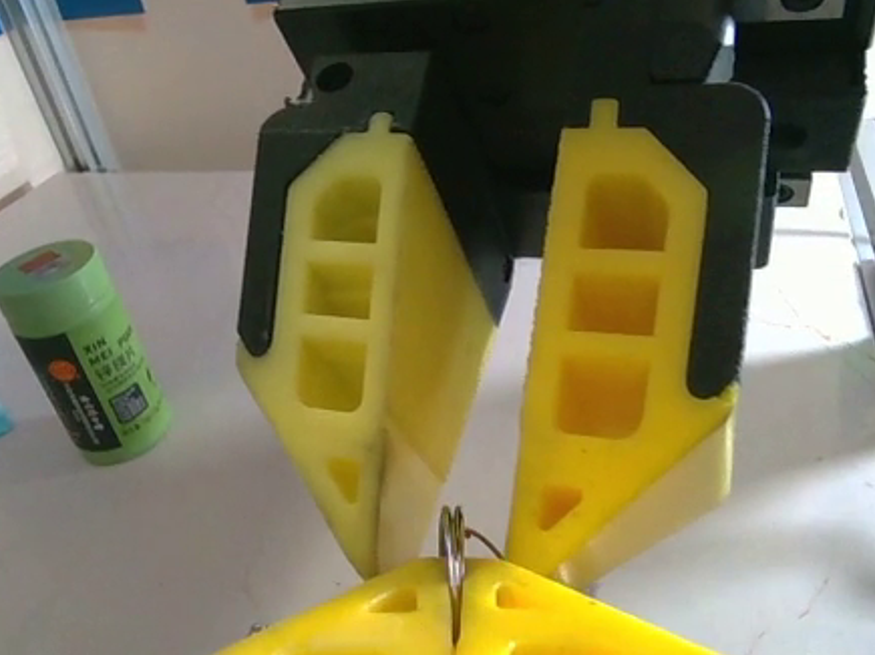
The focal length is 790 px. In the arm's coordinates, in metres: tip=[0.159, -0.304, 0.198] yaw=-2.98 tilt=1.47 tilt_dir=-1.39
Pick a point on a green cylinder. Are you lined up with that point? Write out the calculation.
Green cylinder: at (63, 308)
Where the gripper would land if lowered vertically: below the picture
Error right in the picture ≈ -0.192 m
Error up in the picture ≈ 0.241 m
Picture right, in the arm's axes = (cos(yaw), sin(yaw)) = (cos(-2.98), sin(-2.98)) = (-0.987, -0.161)
Picture up, in the arm's axes = (-sin(yaw), cos(yaw)) = (0.161, -0.987)
Move = error right × picture right + error up × picture up = -0.192 × (-0.987, -0.161) + 0.241 × (0.161, -0.987) = (0.228, -0.207) m
Target = tip + move = (0.159, -0.304) + (0.228, -0.207) = (0.387, -0.511) m
Distance to move = √(0.228² + (-0.207)²) = 0.308 m
Lined up (within 0.02 m)? 0.308 ≥ 0.02, so no
